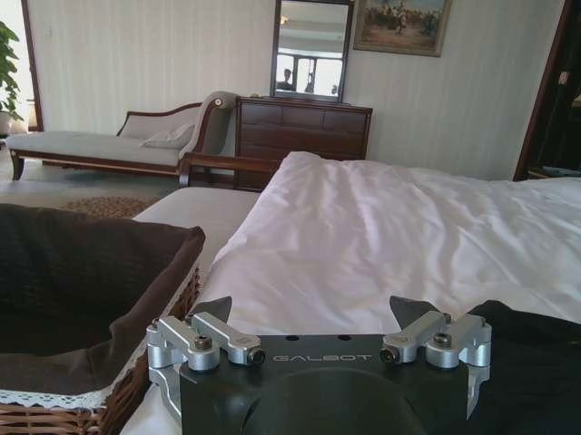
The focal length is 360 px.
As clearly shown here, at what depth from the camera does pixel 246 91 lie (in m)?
3.340

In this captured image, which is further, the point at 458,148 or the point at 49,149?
the point at 458,148

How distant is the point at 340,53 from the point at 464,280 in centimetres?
308.8

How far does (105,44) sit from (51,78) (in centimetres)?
64.0

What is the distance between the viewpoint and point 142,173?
2.953 metres

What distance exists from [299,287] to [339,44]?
3209 millimetres

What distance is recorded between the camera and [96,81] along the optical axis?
334.9 cm

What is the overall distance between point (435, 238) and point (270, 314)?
46.8cm

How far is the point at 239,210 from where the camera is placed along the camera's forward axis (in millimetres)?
1354

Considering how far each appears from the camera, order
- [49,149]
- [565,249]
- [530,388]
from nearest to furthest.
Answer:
[530,388] < [565,249] < [49,149]

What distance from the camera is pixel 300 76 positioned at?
3.264 m

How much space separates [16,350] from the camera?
0.494 metres

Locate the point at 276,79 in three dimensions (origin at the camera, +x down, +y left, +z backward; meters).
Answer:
(-1.317, 0.144, -3.272)

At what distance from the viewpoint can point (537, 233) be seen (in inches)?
31.56

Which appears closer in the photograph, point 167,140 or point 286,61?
point 167,140

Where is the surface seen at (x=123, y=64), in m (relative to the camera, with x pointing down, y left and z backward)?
(-1.470, 1.561, -3.299)

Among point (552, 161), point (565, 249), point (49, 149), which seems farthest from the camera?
point (552, 161)

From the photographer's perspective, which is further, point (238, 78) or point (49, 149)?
point (238, 78)

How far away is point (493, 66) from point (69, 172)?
400.8 cm

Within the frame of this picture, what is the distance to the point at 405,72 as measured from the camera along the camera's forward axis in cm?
323.0

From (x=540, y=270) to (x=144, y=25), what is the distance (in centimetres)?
362.8

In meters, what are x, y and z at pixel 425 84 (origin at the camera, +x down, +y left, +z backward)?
(-1.263, -1.215, -3.251)

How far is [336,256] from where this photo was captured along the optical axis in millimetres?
591
